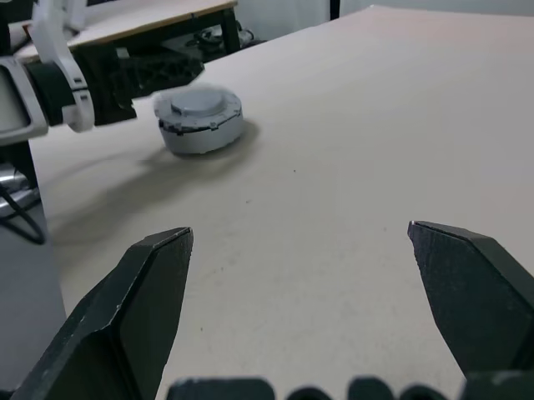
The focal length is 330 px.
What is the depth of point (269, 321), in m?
0.193
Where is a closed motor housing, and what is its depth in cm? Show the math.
Location: (201, 121)
Edges: (160, 128), (241, 111)
Span in pixels = √((241 − 160)² + (128 − 111)²) = 83 px
True span ≈ 8.3 cm
Depth = focal length × true span / span in pixels = 330 × 8.3 / 83 = 33.0 cm
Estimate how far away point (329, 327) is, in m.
0.184
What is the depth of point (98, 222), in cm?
28.1
